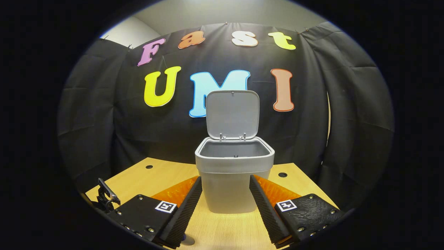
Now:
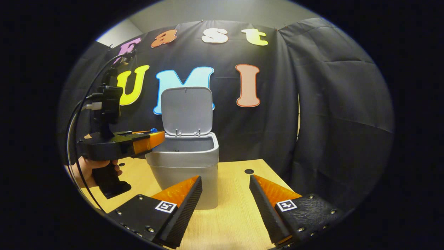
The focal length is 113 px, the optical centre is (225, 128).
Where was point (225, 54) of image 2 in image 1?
[258, 58]
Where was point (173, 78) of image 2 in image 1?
[209, 80]
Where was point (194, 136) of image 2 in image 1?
[239, 140]
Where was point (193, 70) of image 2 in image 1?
[229, 73]
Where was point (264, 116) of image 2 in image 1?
[297, 121]
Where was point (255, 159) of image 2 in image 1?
[288, 163]
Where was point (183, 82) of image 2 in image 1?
[219, 85]
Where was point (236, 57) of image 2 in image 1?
[269, 61]
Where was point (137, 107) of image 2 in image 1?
[169, 109]
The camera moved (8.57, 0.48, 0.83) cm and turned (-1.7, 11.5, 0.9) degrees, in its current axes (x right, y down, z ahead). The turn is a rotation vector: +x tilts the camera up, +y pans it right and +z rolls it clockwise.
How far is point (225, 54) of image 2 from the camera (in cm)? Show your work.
Match in image 1: (258, 58)
Lens distortion: too large to triangulate
Estimated depth ≈ 55.3 cm
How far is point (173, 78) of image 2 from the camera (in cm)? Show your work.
Match in image 1: (209, 80)
Lens distortion: too large to triangulate
Estimated depth ≈ 52.6 cm
